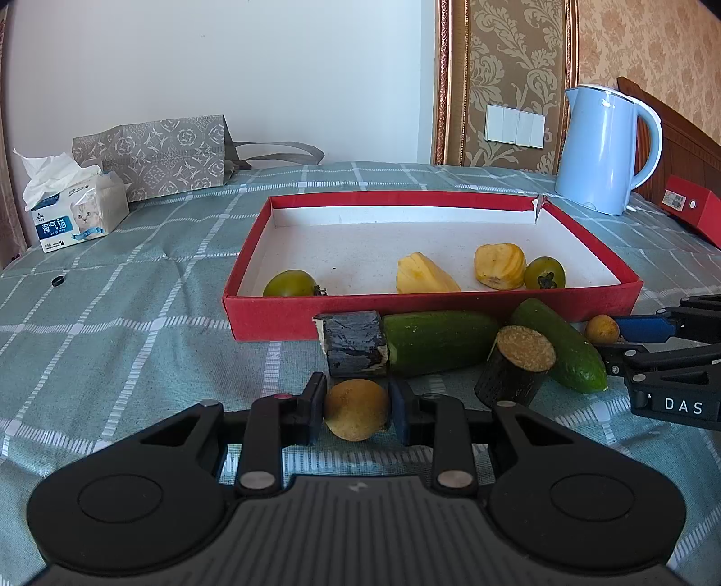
distance from camera to point (116, 408)?
Answer: Roughly 0.148 metres.
distance from camera to point (112, 346)?
Answer: Roughly 0.189 metres.
distance from camera to point (212, 131)?
Answer: Roughly 0.434 metres.
distance from camera to point (578, 209)?
Answer: Roughly 0.466 metres.
distance from camera to point (354, 68)?
Answer: Roughly 0.648 metres.
distance from camera to point (338, 33)?
Answer: Roughly 0.593 metres.
